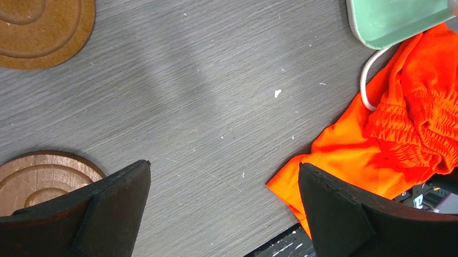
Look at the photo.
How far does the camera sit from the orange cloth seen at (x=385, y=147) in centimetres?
33.8
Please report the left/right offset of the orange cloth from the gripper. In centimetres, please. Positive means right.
21.7
